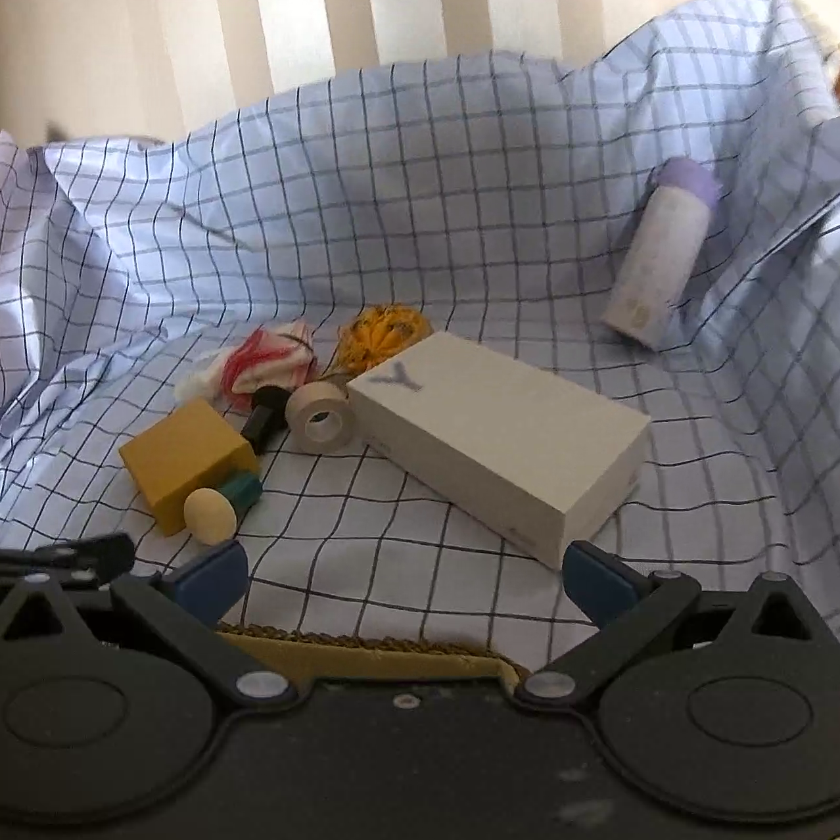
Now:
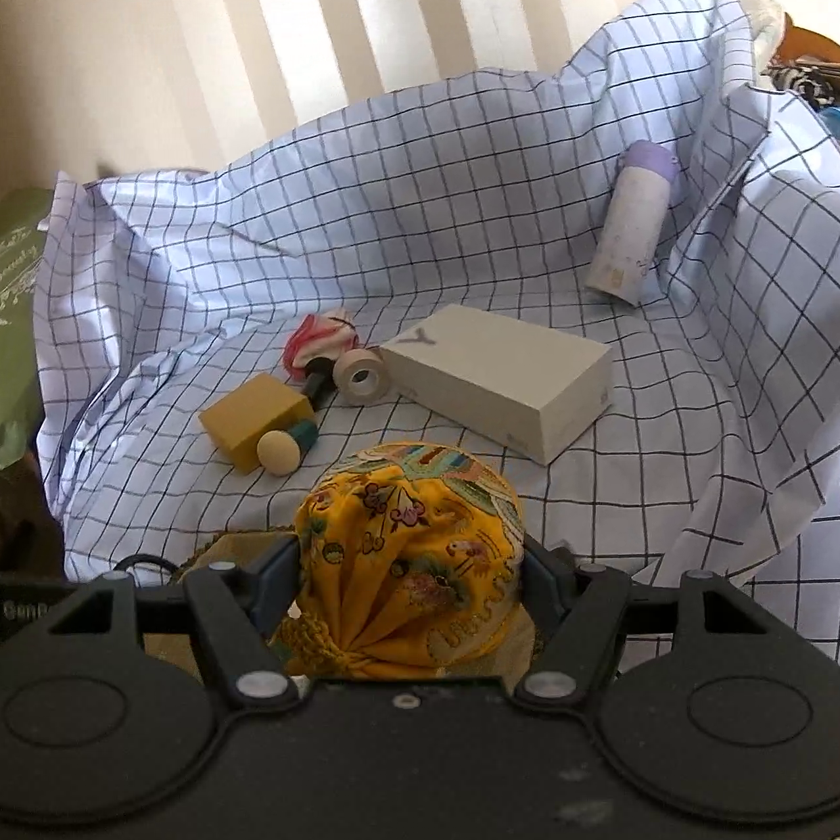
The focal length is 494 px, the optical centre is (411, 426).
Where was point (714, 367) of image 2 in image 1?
[750, 444]
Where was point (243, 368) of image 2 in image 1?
[181, 383]
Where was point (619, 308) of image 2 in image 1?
[637, 352]
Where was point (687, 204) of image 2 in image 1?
[725, 237]
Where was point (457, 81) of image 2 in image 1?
[470, 61]
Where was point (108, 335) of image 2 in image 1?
[30, 331]
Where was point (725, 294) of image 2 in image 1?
[778, 360]
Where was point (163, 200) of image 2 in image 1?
[111, 172]
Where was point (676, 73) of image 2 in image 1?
[724, 87]
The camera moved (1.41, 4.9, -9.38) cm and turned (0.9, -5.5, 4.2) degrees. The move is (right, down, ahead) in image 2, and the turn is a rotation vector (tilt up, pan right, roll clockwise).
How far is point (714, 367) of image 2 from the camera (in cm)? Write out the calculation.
Match in image 1: (750, 444)
Lens distortion: too large to triangulate
Depth ≈ 37.0 cm
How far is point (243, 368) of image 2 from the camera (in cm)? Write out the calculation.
Match in image 1: (181, 383)
Lens distortion: too large to triangulate
Depth ≈ 57.3 cm
